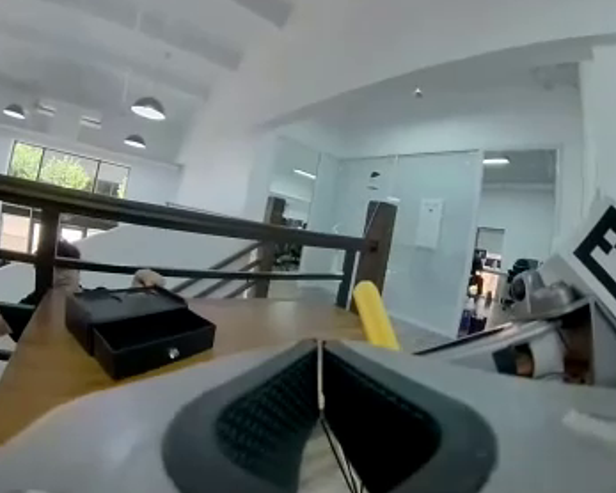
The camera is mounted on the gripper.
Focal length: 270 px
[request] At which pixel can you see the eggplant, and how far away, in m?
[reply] I can't spot any eggplant.
[request] Give the pixel coordinates of the black box.
[reply] (134, 330)
